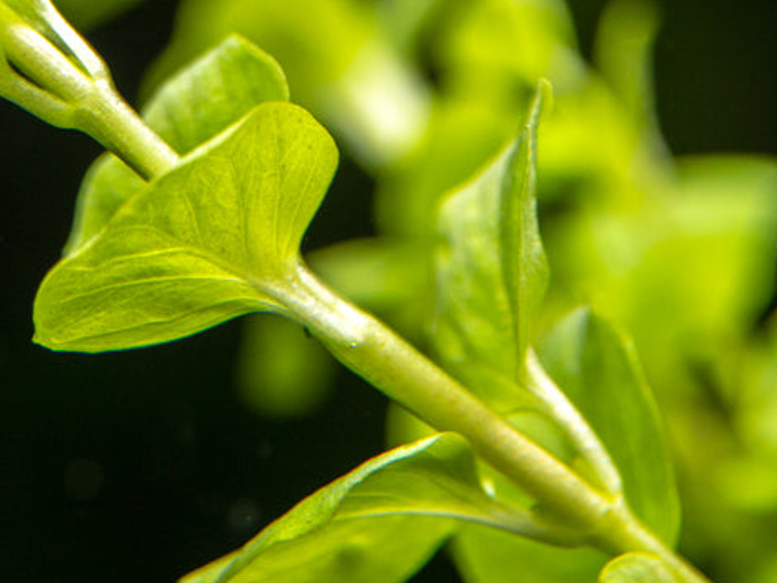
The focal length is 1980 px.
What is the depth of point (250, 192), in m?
0.082
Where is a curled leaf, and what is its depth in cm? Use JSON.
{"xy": [195, 239], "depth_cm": 8.3}
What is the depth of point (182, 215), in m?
0.081
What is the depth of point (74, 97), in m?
0.086
